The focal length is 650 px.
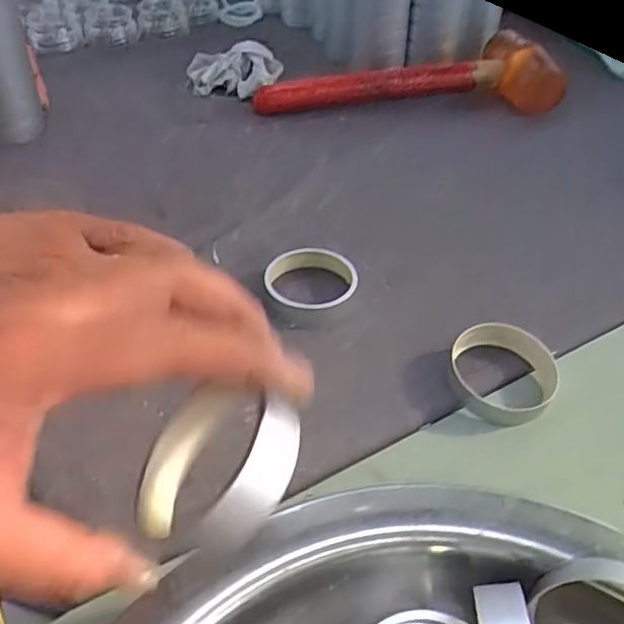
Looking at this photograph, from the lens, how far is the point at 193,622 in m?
0.251

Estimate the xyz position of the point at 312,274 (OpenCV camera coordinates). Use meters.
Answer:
(0.000, -0.028, 0.476)

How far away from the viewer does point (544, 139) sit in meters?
0.605

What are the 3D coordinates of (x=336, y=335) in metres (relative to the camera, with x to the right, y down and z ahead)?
(0.017, 0.016, 0.432)

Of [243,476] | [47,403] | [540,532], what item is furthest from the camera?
[540,532]

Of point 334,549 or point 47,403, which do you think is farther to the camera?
point 334,549

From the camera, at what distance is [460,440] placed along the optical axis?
385 mm

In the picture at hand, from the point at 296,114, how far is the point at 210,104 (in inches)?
3.74

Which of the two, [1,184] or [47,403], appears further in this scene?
[1,184]

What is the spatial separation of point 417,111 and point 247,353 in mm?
453

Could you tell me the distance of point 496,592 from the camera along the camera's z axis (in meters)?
0.255

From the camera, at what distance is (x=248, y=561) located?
266mm

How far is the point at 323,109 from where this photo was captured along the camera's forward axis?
62.3cm

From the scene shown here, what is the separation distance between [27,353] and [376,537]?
0.542 feet

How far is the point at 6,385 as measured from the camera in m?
0.181

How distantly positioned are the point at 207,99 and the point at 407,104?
7.83 inches

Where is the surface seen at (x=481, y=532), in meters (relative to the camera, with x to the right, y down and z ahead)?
(0.073, 0.094, 0.278)

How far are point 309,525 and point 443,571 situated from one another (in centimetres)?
6.1

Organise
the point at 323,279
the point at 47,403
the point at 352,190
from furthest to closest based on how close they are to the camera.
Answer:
the point at 352,190
the point at 323,279
the point at 47,403

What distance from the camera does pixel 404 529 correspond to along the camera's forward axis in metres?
0.278

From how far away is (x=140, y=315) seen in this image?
0.208 meters
